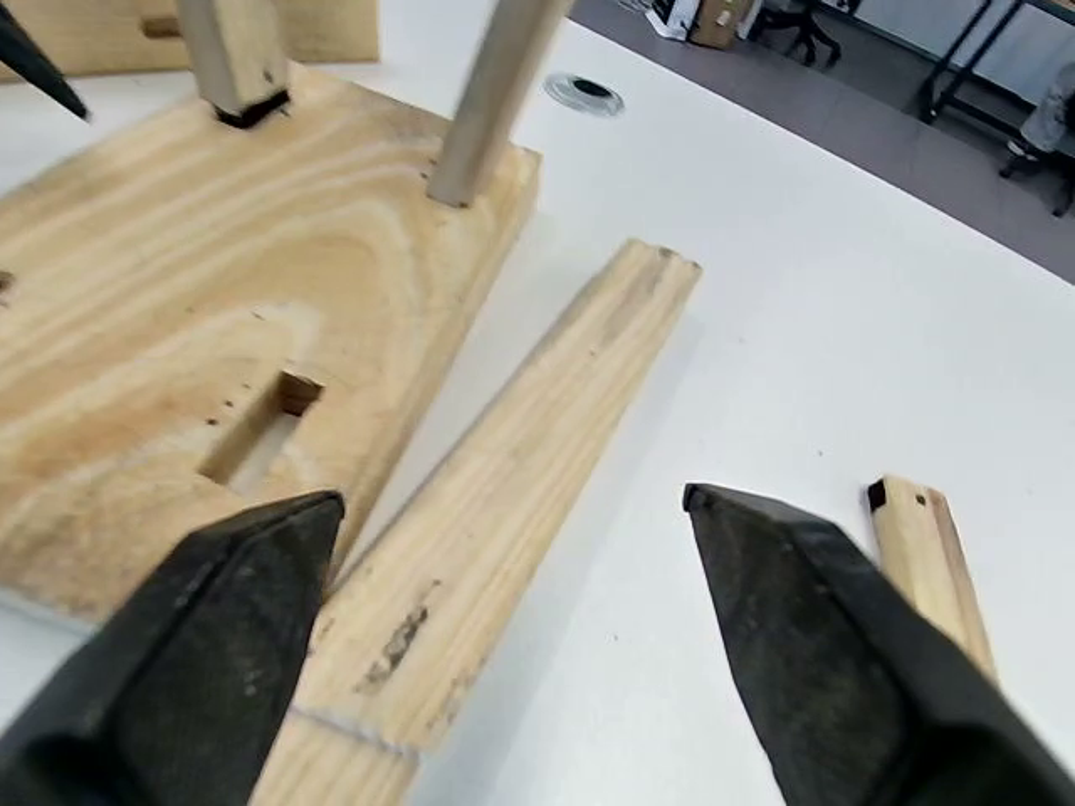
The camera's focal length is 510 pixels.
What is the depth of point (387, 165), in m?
0.203
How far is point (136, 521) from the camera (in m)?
0.115
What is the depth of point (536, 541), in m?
0.138
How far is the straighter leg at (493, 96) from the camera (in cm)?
16.5
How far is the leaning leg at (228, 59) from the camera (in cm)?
19.0
